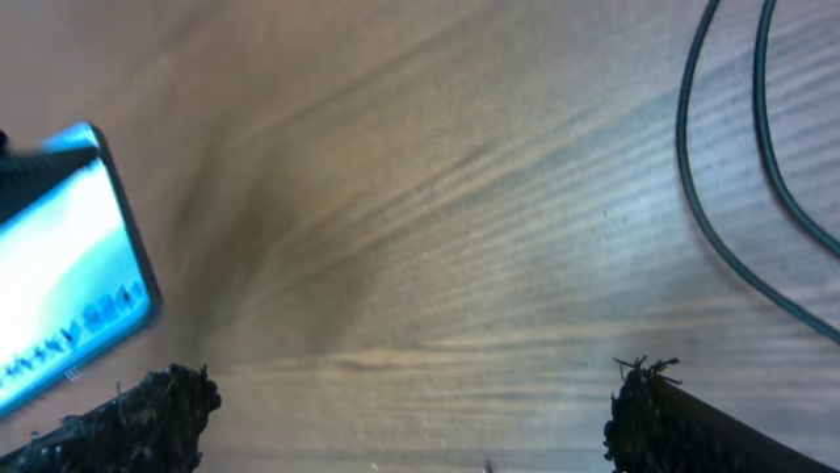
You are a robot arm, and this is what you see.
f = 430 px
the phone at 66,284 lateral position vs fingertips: 14.9 cm left
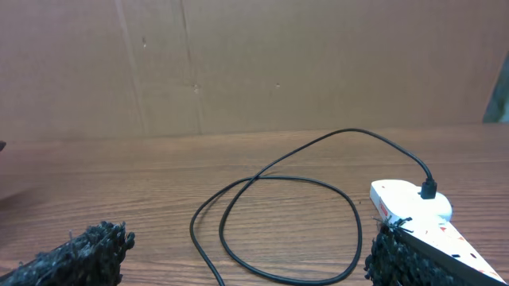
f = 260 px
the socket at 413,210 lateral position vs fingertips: 17.7 cm right
